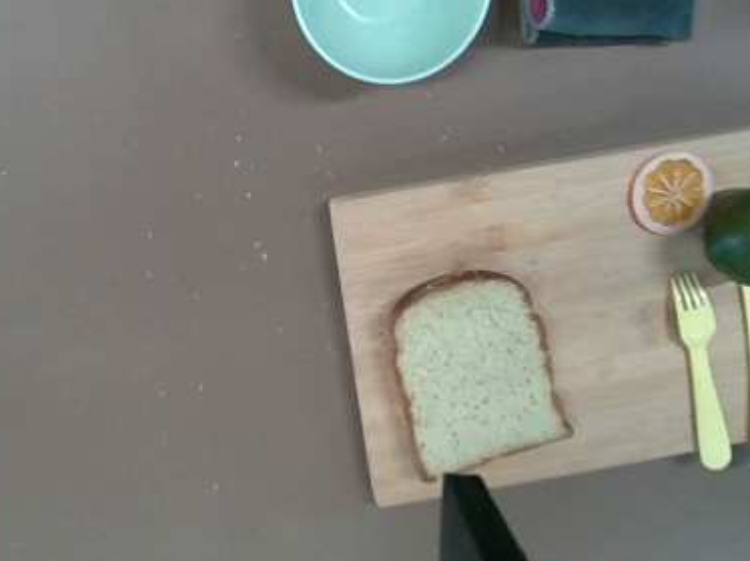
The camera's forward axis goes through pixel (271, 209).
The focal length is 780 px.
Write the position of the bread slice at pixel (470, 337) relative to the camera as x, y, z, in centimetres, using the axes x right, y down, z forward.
13.6, 8.8, 53.1
